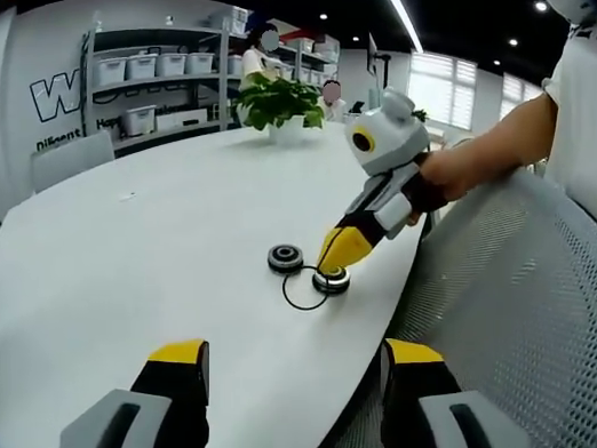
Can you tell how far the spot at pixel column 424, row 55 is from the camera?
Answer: Looks like 4019 millimetres.
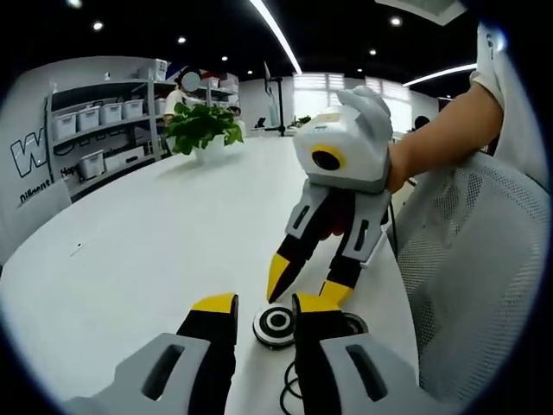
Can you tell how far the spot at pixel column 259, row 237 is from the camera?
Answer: Looks like 274 millimetres.
